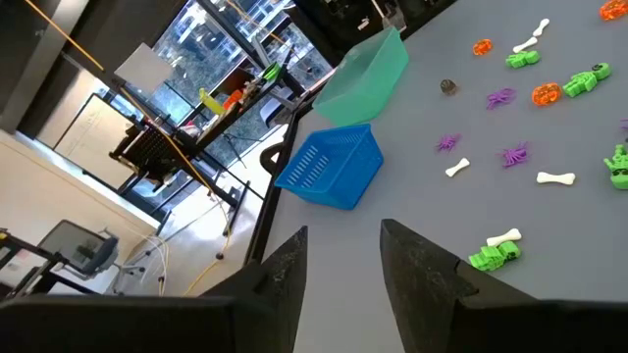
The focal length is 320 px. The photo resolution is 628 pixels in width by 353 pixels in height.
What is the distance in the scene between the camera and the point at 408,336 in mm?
85

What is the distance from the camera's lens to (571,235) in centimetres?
21.9

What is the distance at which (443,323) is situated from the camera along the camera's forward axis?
6.5 centimetres

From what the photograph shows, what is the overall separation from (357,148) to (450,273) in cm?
33.7

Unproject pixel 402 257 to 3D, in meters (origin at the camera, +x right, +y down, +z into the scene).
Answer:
(0.023, 0.021, 0.085)

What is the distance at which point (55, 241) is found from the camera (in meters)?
3.46

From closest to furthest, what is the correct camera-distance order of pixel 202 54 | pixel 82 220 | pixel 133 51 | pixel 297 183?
pixel 297 183 < pixel 133 51 < pixel 202 54 < pixel 82 220

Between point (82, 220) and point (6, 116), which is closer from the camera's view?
point (6, 116)

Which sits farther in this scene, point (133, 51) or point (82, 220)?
point (82, 220)

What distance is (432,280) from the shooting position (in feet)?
0.23

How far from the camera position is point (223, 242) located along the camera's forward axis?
9.479 feet

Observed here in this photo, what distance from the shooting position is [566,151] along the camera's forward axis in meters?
0.26

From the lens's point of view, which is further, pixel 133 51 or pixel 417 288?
pixel 133 51

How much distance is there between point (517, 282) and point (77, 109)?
14.203 ft

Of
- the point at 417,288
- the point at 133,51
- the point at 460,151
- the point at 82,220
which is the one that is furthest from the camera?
the point at 82,220

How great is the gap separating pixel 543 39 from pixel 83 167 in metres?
4.69

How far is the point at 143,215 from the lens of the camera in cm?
446.6

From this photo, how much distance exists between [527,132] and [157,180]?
270.5 cm

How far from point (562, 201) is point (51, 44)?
4069mm

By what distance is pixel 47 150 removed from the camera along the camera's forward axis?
377.2 cm

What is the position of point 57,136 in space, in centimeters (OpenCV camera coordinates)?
(-297.6, -49.4, 360.5)

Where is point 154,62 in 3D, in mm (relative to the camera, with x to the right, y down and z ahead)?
(-1521, -1103, 2957)

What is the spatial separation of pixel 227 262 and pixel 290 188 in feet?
7.63
